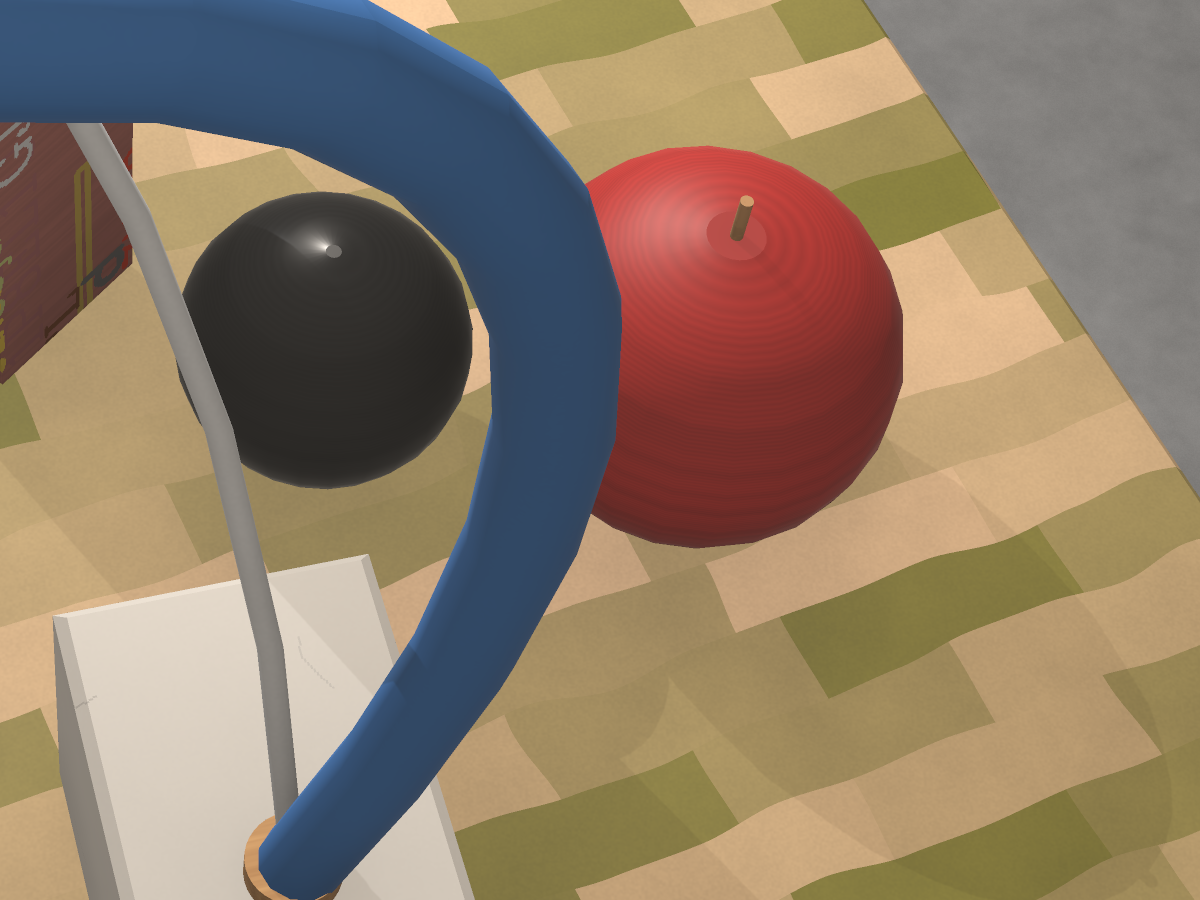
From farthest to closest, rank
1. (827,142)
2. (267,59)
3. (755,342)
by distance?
(827,142) → (755,342) → (267,59)

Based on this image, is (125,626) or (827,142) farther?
(827,142)

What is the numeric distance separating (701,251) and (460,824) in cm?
11.4

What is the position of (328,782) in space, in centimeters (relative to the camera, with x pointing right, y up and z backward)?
(-3.9, -4.7, -39.0)

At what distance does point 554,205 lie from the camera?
24.1 centimetres

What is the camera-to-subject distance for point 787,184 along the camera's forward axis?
20.08 inches

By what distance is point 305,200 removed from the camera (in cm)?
51.2

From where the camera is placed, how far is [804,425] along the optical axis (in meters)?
0.496

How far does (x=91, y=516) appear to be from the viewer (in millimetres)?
528

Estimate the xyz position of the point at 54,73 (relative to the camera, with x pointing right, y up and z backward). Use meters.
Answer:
(-0.040, 0.028, -0.201)

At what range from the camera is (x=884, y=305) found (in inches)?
20.02

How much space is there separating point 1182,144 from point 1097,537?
1194mm

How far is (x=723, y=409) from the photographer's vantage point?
490mm

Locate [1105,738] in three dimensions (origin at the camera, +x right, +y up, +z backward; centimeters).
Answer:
(9.9, -5.6, -53.4)

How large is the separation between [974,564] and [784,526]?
5.3cm

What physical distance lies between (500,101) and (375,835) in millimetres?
189

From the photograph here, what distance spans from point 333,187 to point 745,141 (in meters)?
0.092

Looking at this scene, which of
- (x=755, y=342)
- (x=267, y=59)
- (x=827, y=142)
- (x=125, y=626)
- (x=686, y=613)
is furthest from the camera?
(x=827, y=142)

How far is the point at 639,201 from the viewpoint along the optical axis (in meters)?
0.503

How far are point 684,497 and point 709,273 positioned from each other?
0.041m

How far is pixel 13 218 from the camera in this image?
503mm

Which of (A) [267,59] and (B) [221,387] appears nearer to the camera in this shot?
(A) [267,59]
